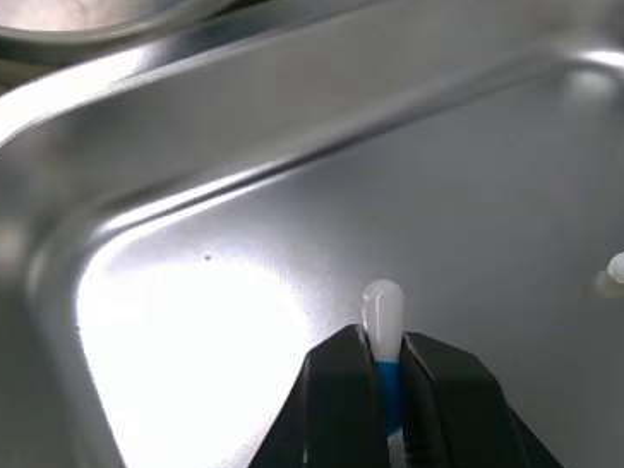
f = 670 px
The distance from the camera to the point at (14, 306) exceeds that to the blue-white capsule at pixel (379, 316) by 24 millimetres.
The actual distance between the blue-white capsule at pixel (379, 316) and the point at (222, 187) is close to 63 millimetres.
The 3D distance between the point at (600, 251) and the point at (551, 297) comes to 19 millimetres.
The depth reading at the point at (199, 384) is 137 millimetres.
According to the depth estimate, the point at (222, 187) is 163 millimetres from the camera.
